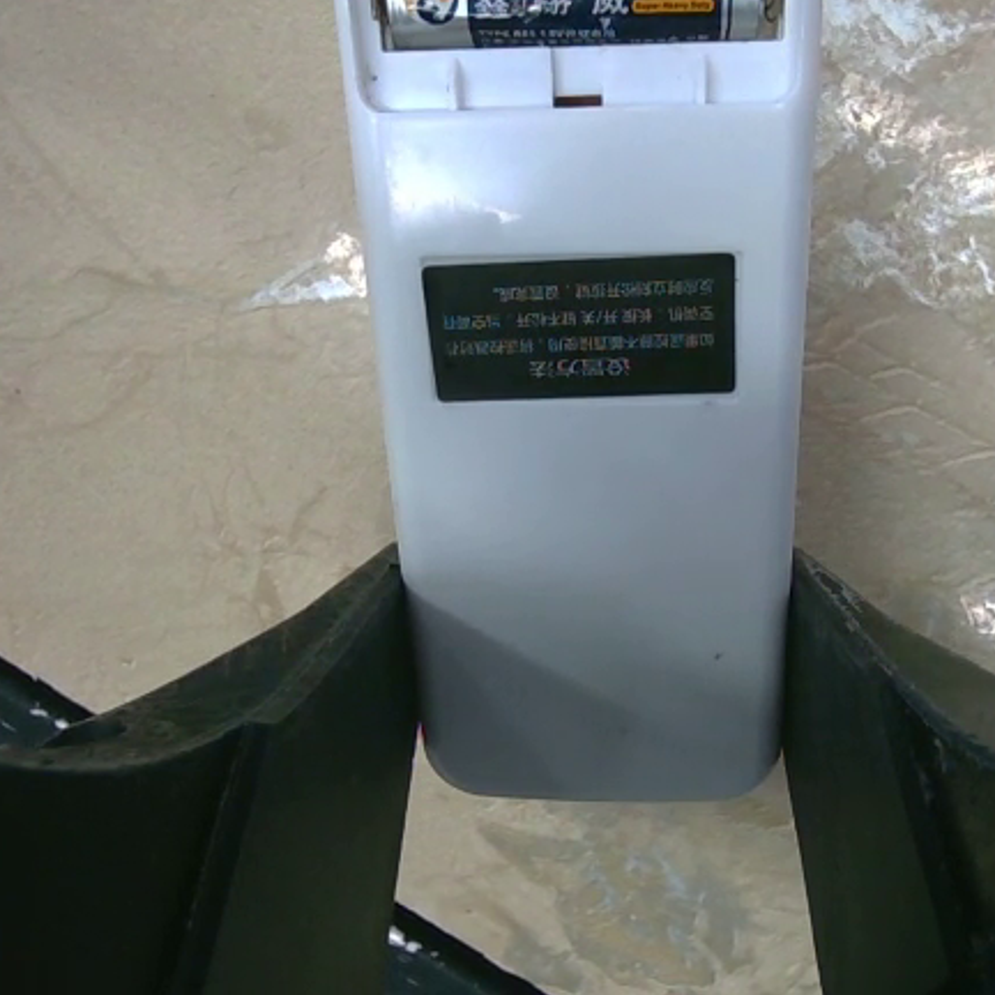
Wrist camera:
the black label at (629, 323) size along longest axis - 3.7 centimeters
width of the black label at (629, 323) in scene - 1.6 centimeters
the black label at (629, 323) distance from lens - 10.8 centimeters
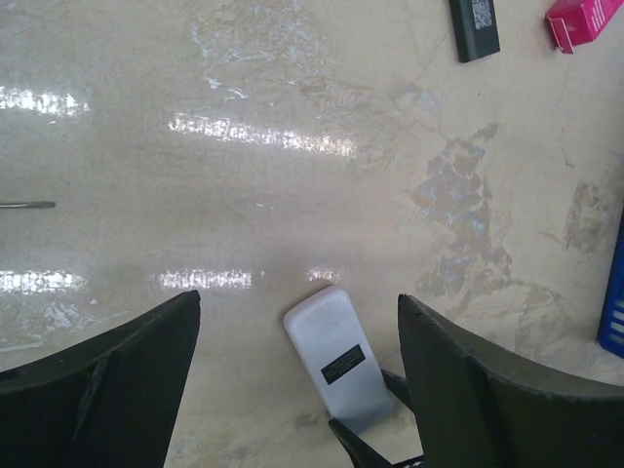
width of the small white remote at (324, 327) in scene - 5.4 centimeters
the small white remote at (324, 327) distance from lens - 28.8 centimeters
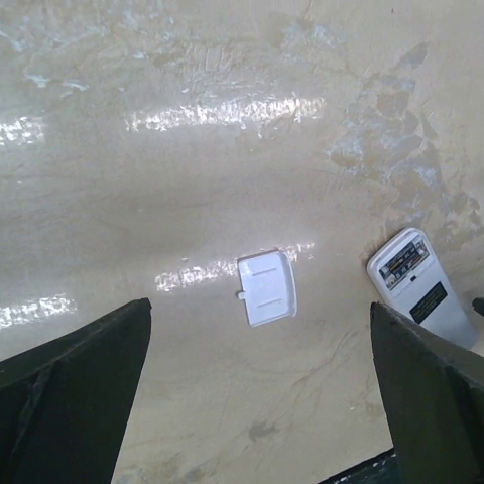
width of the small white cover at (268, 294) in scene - 4.1 centimeters
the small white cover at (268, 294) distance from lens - 27.7 centimeters
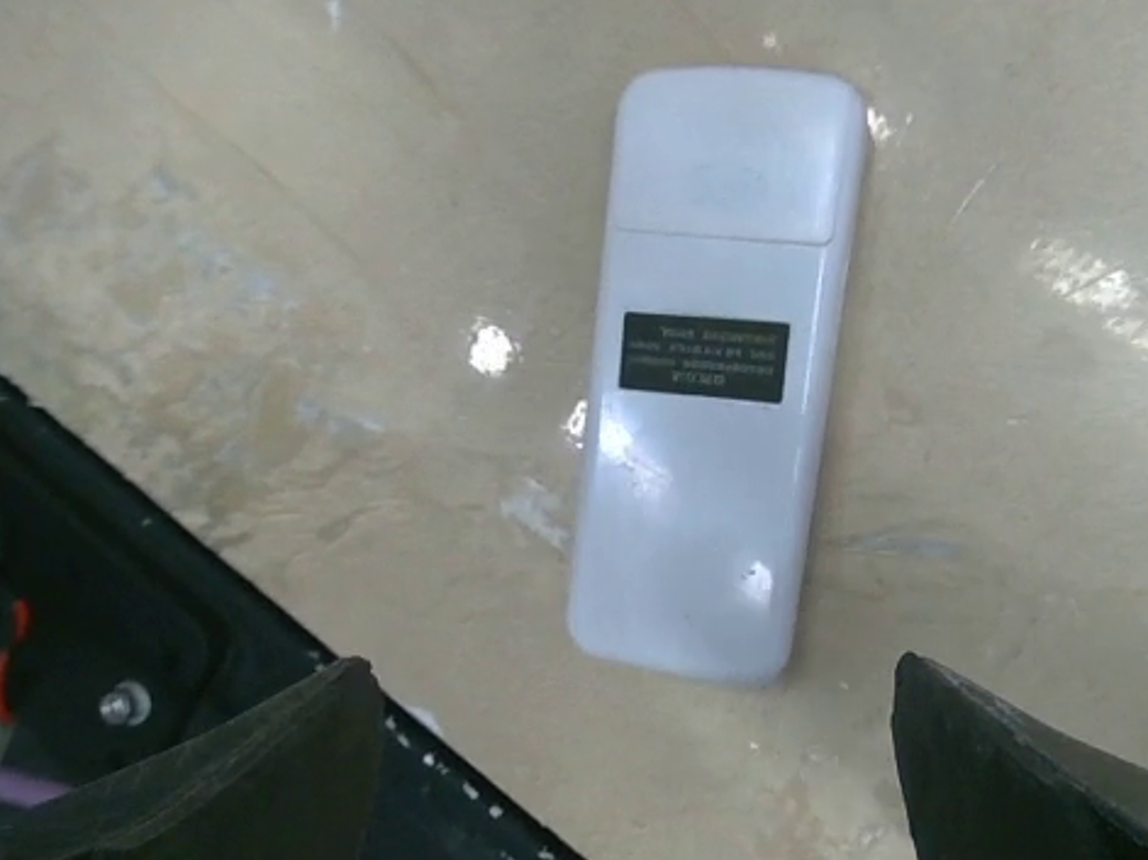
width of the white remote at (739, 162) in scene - 5.3 centimeters
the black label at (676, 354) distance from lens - 21.0 centimeters
